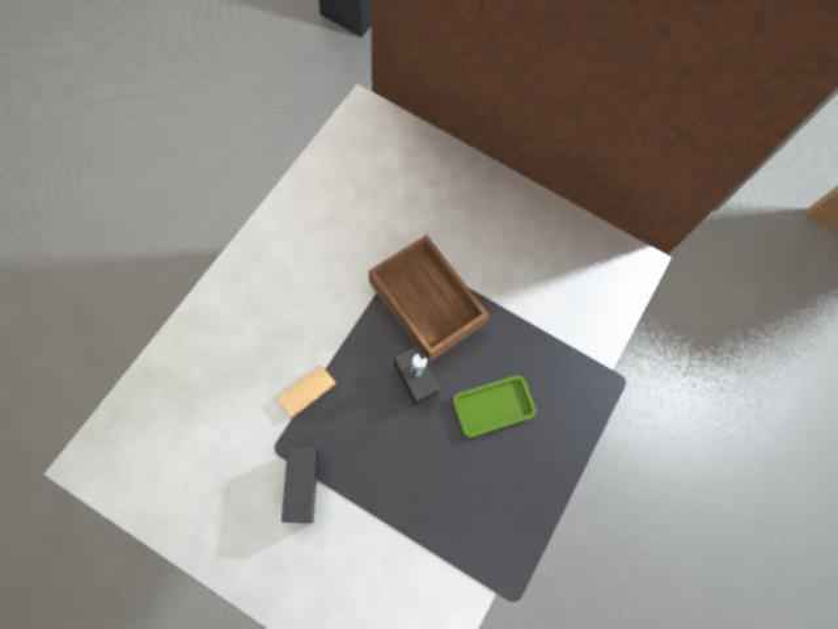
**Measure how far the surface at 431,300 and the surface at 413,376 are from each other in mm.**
approx. 151 millimeters

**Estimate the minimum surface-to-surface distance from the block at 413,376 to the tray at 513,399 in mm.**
approx. 26 millimeters

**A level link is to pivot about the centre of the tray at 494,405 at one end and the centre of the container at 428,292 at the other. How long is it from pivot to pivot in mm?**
approx. 210 millimeters

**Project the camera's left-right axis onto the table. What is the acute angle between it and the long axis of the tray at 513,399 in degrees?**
approx. 18 deg

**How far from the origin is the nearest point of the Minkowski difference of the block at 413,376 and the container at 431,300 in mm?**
approx. 7 millimeters

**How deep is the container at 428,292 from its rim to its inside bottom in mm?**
approx. 47 millimeters

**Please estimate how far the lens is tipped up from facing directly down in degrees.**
approx. 20 deg

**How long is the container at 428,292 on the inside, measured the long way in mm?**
approx. 161 millimeters

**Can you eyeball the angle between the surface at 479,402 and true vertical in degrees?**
approx. 90 deg

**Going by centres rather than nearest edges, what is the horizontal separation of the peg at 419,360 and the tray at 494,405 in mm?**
approx. 136 millimeters

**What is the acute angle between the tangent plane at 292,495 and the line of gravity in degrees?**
approx. 90 deg

